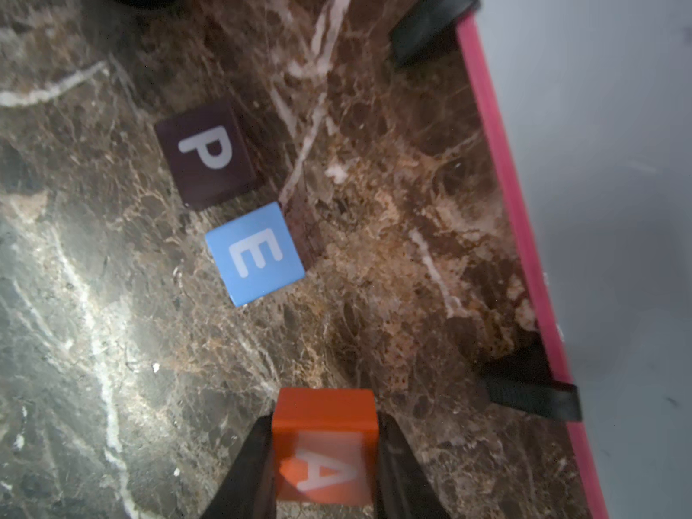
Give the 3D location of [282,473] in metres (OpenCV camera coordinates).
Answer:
(-0.018, 0.057, 0.080)

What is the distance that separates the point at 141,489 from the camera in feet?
0.397

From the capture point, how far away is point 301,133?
12.5 centimetres

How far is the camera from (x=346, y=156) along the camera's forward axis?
12.9 centimetres

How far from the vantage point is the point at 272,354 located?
12.8 cm

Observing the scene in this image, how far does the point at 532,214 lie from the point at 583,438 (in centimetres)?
8.9

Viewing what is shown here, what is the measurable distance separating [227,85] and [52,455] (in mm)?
167

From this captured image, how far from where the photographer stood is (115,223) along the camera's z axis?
114mm

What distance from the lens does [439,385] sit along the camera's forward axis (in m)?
0.142

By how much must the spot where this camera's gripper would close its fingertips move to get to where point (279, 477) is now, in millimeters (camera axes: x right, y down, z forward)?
(-11, 5, -13)

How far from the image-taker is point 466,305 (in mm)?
142

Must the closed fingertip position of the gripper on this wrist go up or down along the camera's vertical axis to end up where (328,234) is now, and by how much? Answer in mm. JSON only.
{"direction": "up", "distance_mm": 63}

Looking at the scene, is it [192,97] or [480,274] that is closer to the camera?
[192,97]

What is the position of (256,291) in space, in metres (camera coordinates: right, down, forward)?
(-0.036, 0.012, 0.111)

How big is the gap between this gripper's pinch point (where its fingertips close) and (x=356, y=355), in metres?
0.044

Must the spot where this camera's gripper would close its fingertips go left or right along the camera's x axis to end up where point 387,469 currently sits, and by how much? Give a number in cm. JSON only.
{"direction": "right", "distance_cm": 1.8}

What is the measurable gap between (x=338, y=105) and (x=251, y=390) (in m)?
0.124

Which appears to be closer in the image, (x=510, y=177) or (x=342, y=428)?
(x=342, y=428)

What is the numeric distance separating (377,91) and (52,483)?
0.704 ft

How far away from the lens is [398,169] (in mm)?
133

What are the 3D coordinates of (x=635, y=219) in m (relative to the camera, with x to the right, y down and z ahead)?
(0.084, -0.011, 0.094)

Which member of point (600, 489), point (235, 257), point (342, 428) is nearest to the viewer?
point (342, 428)

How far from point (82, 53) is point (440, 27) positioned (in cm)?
13.9

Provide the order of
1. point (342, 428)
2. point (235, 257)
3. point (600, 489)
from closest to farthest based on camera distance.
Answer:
point (342, 428) → point (235, 257) → point (600, 489)

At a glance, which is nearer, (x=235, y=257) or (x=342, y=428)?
(x=342, y=428)

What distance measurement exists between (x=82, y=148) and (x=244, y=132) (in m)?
0.066

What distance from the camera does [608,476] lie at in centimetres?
12.4
